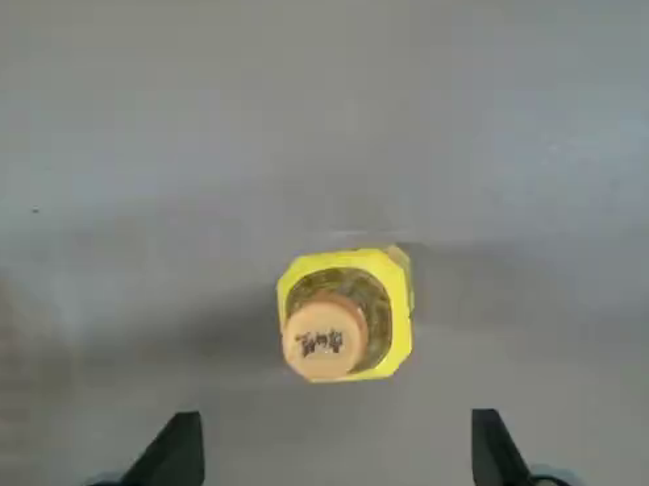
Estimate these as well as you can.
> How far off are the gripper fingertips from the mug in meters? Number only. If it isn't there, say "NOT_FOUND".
NOT_FOUND
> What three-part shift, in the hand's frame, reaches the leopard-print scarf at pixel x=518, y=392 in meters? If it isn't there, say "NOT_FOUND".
NOT_FOUND
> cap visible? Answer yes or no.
yes
